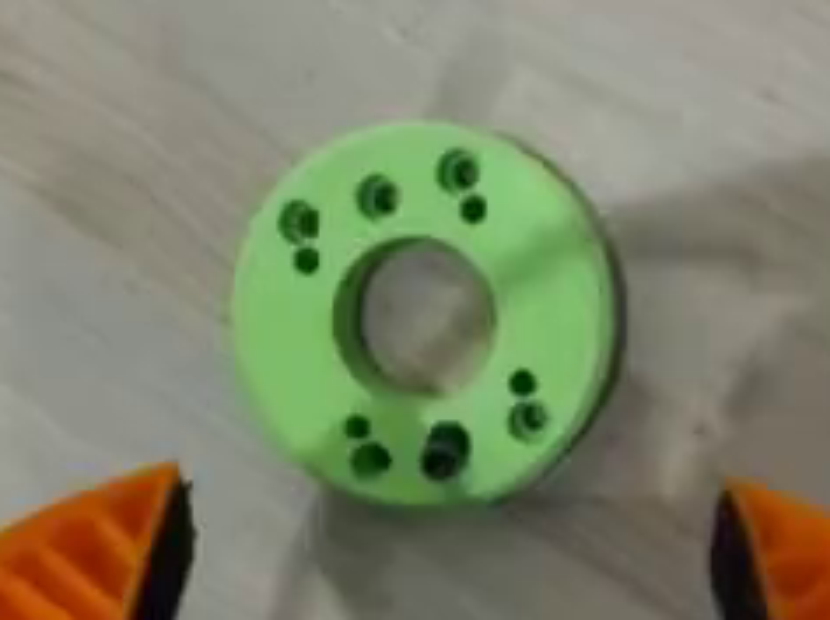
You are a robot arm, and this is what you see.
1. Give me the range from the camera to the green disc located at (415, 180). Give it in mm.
282mm
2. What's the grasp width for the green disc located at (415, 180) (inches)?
3in
